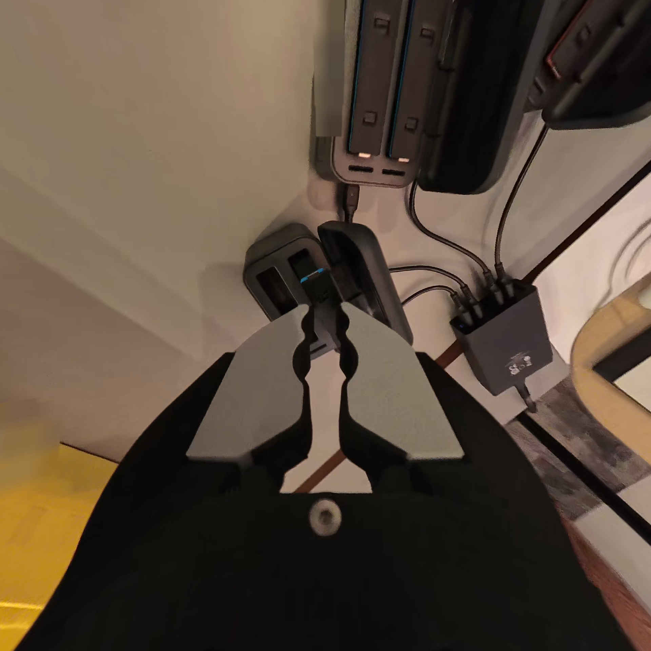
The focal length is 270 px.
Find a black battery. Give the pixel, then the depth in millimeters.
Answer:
[317,287], 155 millimeters

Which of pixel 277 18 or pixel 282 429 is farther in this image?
pixel 277 18

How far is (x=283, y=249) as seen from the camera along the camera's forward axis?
0.143 metres

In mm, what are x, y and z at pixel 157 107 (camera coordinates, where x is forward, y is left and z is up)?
(145, 89, 115)

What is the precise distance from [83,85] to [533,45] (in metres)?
0.195

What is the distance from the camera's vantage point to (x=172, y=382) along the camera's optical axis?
0.225 m

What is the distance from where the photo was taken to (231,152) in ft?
0.526

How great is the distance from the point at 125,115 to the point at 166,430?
0.169 metres

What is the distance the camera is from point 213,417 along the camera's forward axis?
0.238ft

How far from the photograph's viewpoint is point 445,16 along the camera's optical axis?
0.357 feet

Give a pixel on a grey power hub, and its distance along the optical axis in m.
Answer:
(504,341), 0.246 m

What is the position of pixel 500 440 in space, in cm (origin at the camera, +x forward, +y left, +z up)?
(6.7, -4.3, -2.8)

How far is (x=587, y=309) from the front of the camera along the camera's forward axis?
0.918 ft

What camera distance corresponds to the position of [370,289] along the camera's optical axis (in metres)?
0.131

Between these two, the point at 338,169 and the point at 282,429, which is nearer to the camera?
the point at 282,429

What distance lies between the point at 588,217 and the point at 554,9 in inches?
8.43

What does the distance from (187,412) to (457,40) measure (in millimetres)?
181

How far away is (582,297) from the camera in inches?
10.68

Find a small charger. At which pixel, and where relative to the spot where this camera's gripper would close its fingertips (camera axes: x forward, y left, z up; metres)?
[271,281], offset (0.009, 0.030, 0.016)

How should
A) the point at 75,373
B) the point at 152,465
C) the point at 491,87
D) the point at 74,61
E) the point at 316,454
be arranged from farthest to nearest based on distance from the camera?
the point at 316,454 > the point at 75,373 > the point at 74,61 > the point at 491,87 > the point at 152,465
